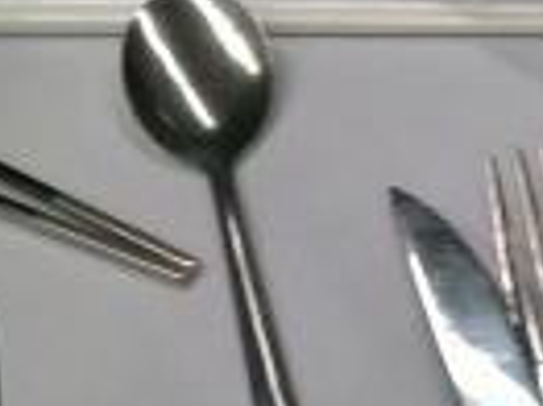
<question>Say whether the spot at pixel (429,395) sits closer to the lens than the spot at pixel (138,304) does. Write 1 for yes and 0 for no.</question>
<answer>1</answer>
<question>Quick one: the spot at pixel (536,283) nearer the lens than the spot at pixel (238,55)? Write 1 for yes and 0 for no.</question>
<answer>1</answer>
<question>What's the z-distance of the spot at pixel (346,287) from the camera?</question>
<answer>From the viewpoint of this photo, the spot at pixel (346,287) is 0.178 m away.</answer>
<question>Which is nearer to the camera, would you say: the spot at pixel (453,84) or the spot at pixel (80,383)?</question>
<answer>Of the spot at pixel (453,84) and the spot at pixel (80,383), the one in front from the camera's view is the spot at pixel (80,383).</answer>
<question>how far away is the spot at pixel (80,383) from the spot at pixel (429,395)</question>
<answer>Between the spot at pixel (429,395) and the spot at pixel (80,383), the distance is 0.066 m.</answer>
